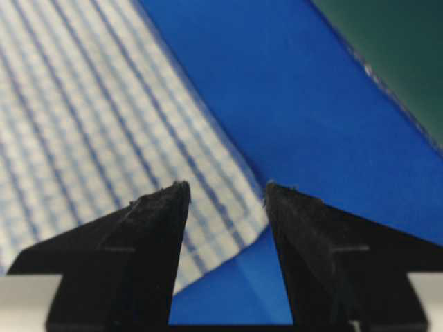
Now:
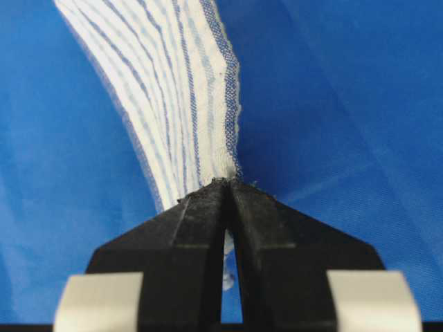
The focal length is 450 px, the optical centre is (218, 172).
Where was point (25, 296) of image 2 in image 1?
out of view
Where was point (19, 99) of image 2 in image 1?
out of view
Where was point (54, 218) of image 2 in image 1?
out of view
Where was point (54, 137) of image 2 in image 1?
out of view
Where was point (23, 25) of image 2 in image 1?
out of view
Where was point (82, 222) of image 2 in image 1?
out of view
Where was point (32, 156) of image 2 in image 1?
out of view
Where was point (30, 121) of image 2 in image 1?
out of view
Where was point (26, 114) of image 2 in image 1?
out of view
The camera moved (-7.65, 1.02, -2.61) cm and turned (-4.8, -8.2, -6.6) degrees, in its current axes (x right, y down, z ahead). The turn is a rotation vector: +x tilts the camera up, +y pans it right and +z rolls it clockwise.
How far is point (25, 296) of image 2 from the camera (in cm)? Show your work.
In image 1: out of view, so can't triangulate
Depth by eye ~ 30.7 cm
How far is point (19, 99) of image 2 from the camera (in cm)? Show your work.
In image 1: out of view, so can't triangulate
Depth by eye ~ 35.6 cm
